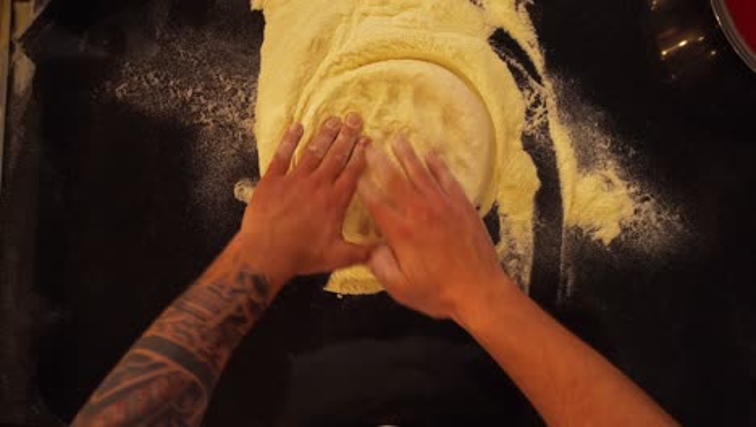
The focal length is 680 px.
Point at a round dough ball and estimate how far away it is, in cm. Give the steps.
Pixel: (414, 118)
Opposite edges: (319, 89), (495, 154)
Apparent size = √((495 - 319)² + (154 - 89)²) = 188 px
True size ≈ 18.5 cm
Distance = focal length × true size / apparent size = 680 × 18.5 / 188 = 66.9 cm
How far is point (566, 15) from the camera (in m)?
0.704
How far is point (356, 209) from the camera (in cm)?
67.6
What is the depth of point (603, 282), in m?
0.693
